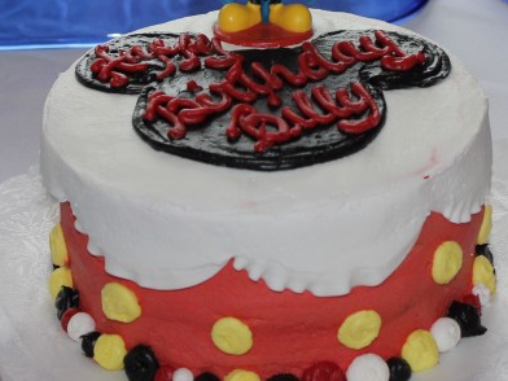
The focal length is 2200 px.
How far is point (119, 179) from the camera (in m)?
0.778
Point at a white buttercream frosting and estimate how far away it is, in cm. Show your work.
Location: (268, 206)
Endpoints: (53, 195), (487, 178)
Size in pixels = sqrt((487 - 53)^2 + (195 - 178)^2) = 434 px
Physical size: about 15.4 cm
Depth = focal length * physical size / size in pixels = 2200 * 15.4 / 434 = 78.1 cm
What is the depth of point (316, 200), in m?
0.767
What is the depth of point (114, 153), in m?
0.792
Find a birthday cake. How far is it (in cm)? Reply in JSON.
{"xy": [268, 179], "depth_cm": 77.6}
